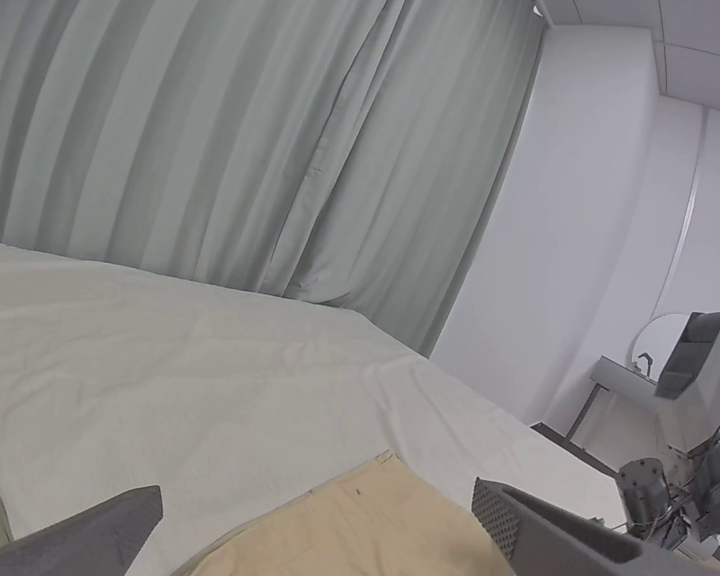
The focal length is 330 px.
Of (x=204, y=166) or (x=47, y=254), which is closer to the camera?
(x=47, y=254)

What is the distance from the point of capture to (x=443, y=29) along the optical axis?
1.473 metres

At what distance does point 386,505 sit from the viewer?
1.327ft

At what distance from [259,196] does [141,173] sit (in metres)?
0.450

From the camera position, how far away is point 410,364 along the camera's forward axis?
4.060ft

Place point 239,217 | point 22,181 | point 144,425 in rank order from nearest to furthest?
point 144,425 < point 22,181 < point 239,217

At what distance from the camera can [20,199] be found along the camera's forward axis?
0.677 metres

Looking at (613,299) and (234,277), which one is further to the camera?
(613,299)

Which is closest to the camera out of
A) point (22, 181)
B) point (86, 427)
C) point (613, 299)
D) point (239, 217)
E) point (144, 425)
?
point (86, 427)

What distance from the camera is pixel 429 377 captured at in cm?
117.2

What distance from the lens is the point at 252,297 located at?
1.251 m

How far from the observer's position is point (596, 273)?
1.959 meters

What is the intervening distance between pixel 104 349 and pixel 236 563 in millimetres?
449

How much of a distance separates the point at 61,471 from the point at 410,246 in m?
1.861

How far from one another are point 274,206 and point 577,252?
6.159 ft

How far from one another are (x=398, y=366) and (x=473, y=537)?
2.432ft

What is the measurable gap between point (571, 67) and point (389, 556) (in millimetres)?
2971

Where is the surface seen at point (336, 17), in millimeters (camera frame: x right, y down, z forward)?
(-58, -1075, 1133)

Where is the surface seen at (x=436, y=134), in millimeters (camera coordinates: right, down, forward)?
(414, -812, 1708)

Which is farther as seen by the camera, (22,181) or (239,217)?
(239,217)

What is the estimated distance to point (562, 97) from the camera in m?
2.044

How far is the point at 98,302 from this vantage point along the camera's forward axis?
62.4 cm

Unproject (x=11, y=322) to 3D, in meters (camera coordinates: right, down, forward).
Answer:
(-0.598, 0.043, 0.385)
